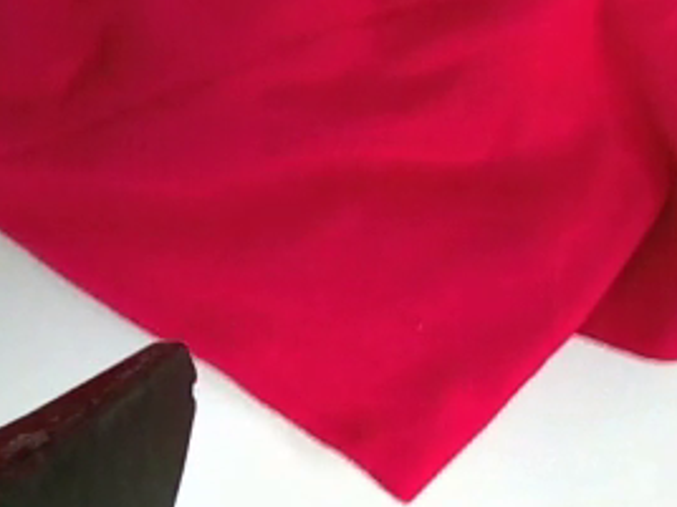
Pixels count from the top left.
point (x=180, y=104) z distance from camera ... 19.8 cm
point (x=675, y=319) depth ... 23.0 cm
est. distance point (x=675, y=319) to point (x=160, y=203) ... 12.2 cm
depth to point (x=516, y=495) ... 26.1 cm
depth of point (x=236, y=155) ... 20.5 cm
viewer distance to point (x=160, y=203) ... 20.5 cm
